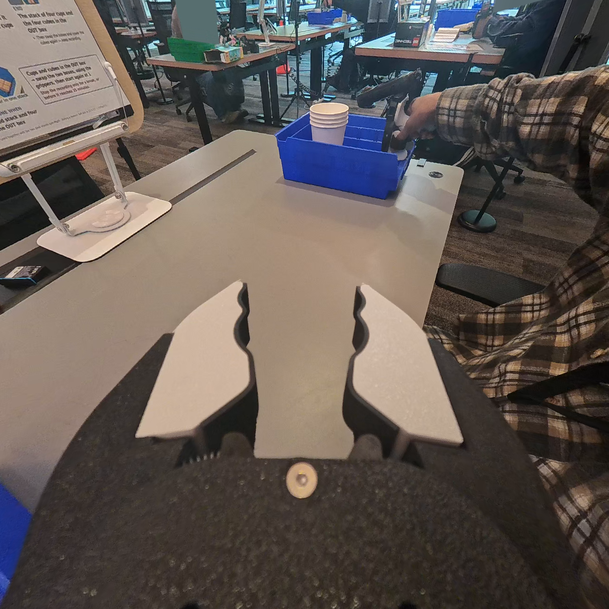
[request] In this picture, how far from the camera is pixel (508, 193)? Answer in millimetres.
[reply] 2043
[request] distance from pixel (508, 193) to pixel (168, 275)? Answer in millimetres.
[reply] 2600
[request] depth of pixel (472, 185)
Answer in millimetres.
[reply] 2128
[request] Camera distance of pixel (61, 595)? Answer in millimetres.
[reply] 36
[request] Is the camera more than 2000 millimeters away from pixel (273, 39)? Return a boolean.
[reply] true
